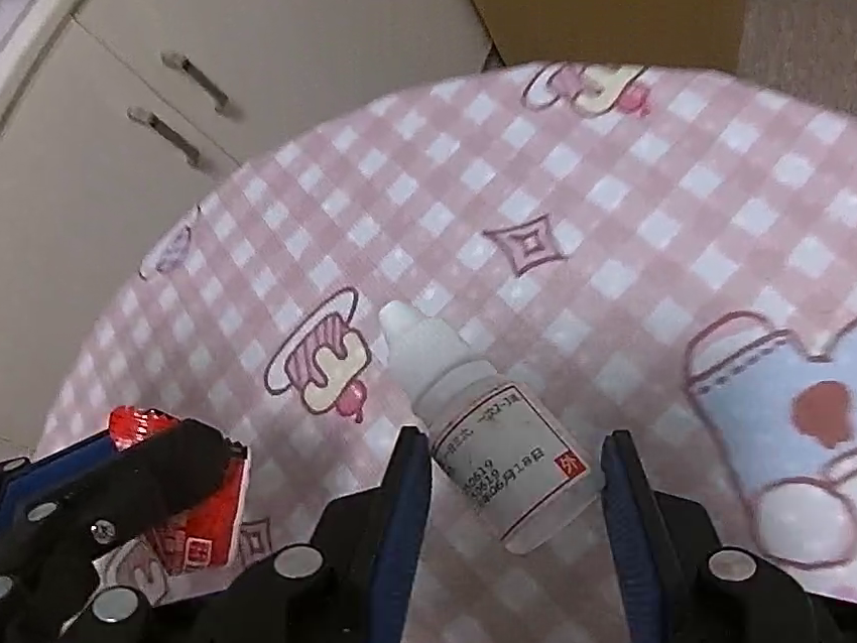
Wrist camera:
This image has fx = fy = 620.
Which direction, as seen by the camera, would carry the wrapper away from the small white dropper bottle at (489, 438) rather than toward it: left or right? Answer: left
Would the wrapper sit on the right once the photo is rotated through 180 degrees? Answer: yes
